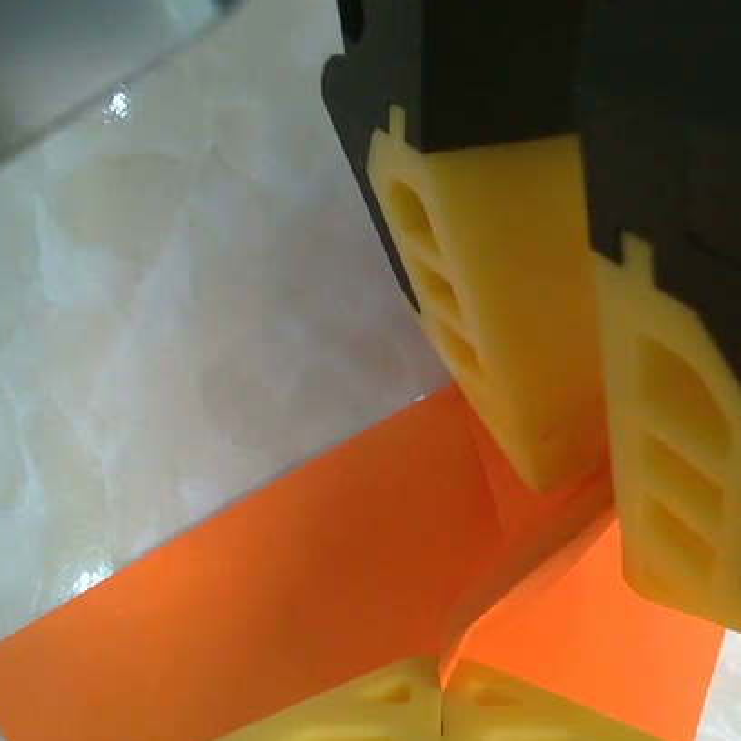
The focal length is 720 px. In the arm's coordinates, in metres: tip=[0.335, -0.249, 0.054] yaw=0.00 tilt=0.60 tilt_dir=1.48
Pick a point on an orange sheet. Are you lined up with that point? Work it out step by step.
Orange sheet: pixel (335, 574)
Going straight down, the gripper lands at: (430, 650)
Offset right in the image ≈ -0.017 m
Offset up in the image ≈ 0.014 m
Image right, in the arm's axes = (cos(yaw), sin(yaw)) = (cos(0.00), sin(0.00)) = (1.000, 0.000)
Image up, in the arm's axes = (-sin(yaw), cos(yaw)) = (0.000, 1.000)
Move = offset right × image right + offset up × image up = -0.017 × (1.000, 0.000) + 0.014 × (0.000, 1.000) = (-0.017, 0.014) m
New position = tip + move = (0.335, -0.249) + (-0.017, 0.014) = (0.318, -0.235) m
Distance to move = √((-0.017)² + 0.014²) = 0.022 m
Lined up (within 0.02 m)? 0.022 ≥ 0.02, so no
